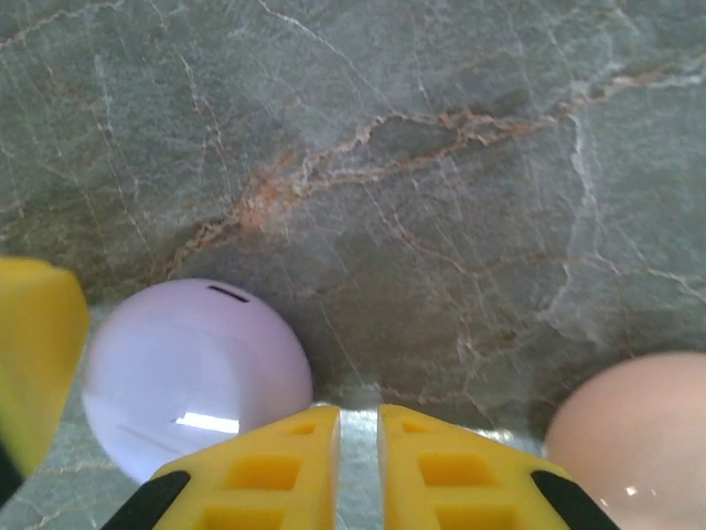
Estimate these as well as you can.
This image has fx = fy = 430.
- Which one is closer to the lens, pixel (x=650, y=75) or pixel (x=62, y=108), in this image?
- pixel (x=650, y=75)
- Which one is closer to the lens, pixel (x=244, y=279) or pixel (x=675, y=434), in this image?
- pixel (x=675, y=434)
- depth of pixel (x=270, y=94)
- about 8.6 centimeters
- Find the real distance, not the image one, between pixel (x=62, y=108) and pixel (x=21, y=150).
- about 1.6 centimeters
- How far is pixel (x=21, y=150) from me, looking through this camera?
- about 9.9 centimeters
- What is the depth value of pixel (x=317, y=30)?
- about 8.1 centimeters
- how far is pixel (x=675, y=434) from pixel (x=650, y=75) in real life
- about 6.0 centimeters
- Q: distance between pixel (x=317, y=30) and pixel (x=270, y=94)?
- about 1.5 centimeters
